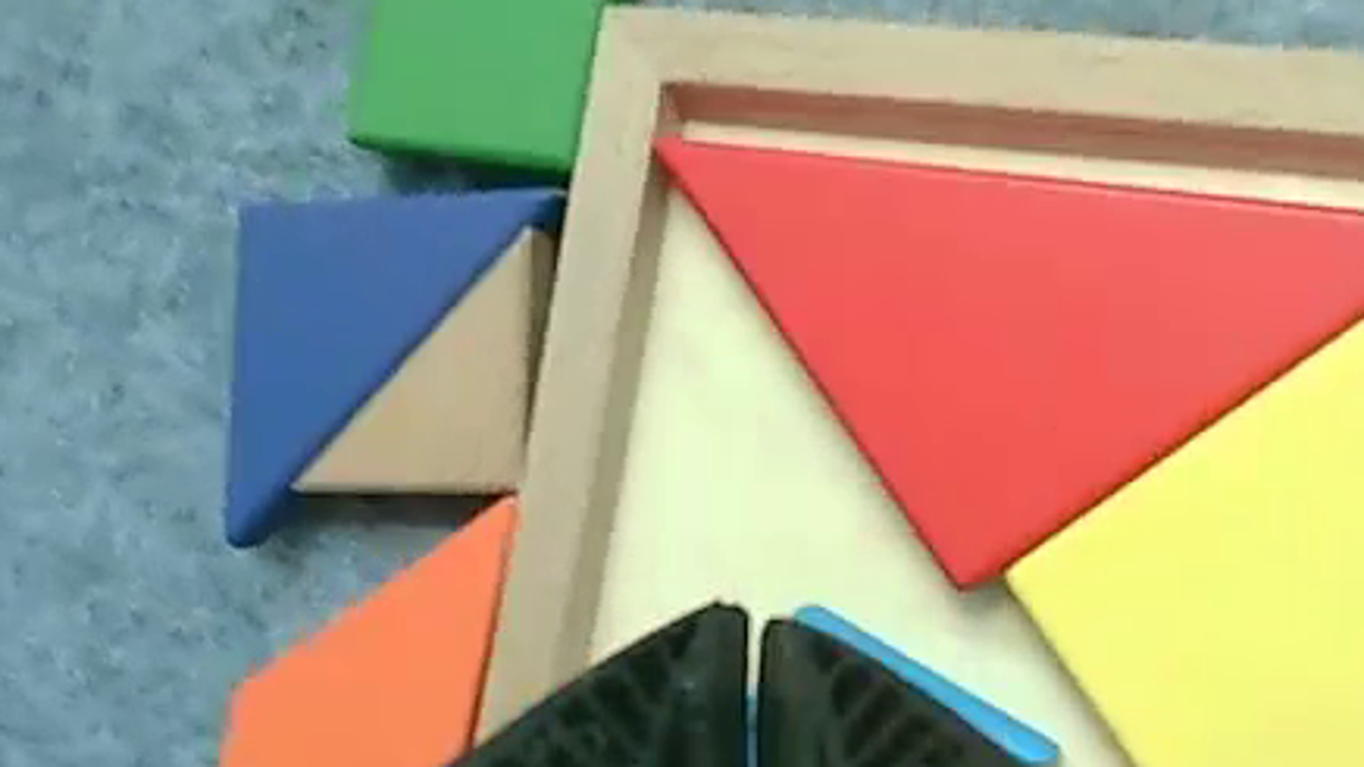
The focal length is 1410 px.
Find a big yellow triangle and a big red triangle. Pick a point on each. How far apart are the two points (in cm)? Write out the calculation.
Big yellow triangle: pixel (1343, 602), depth: about 14.7 cm
Big red triangle: pixel (1024, 324), depth: about 15.8 cm
Difference across the image: about 4.3 cm
Depth difference = 15.8 - 14.7 = 1.1 cm
Distance = sqrt(difference across the image^2 + depth difference^2) = sqrt(4.3^2 + 1.1^2) = 4.4 cm
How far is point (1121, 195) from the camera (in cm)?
15.6
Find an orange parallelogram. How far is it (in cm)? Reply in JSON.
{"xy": [355, 712], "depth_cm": 18.0}
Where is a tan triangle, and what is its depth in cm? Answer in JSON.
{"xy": [433, 414], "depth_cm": 18.1}
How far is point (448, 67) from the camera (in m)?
0.183
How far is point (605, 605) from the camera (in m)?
0.177
